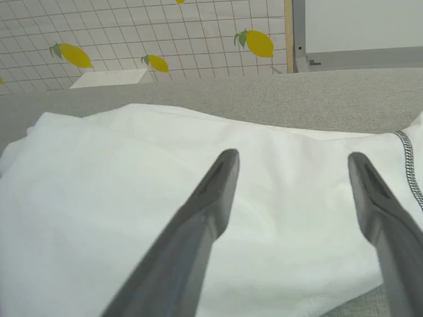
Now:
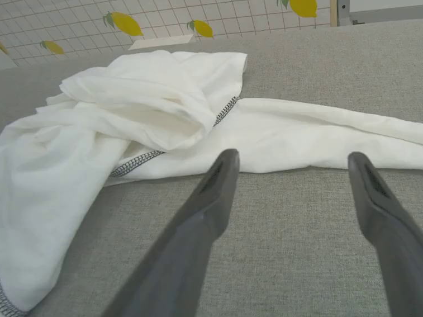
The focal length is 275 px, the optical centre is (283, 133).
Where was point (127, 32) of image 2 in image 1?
[76, 63]
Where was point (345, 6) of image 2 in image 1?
[301, 48]
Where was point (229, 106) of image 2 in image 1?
moved
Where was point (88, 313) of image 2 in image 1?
out of view
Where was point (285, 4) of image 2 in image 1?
[243, 44]
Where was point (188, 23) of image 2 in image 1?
[142, 58]
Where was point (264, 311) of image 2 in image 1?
out of view
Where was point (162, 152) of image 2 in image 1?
moved
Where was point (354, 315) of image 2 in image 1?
out of view
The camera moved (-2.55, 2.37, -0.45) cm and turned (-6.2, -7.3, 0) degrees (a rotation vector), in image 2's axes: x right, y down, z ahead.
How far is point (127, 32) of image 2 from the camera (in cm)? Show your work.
Same point in image 1: (76, 63)
Lens distortion: too large to triangulate
Depth by eye ≈ 92.6 cm
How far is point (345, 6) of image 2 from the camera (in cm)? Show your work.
Same point in image 1: (301, 48)
Lens distortion: small
Corrected for the turn = (301, 48) rotated by (6.2, 7.3, 0) degrees = (338, 12)
Parallax in x = 338 - 345 = -7 px, too small to triangulate
Depth by eye ≈ 95.0 cm
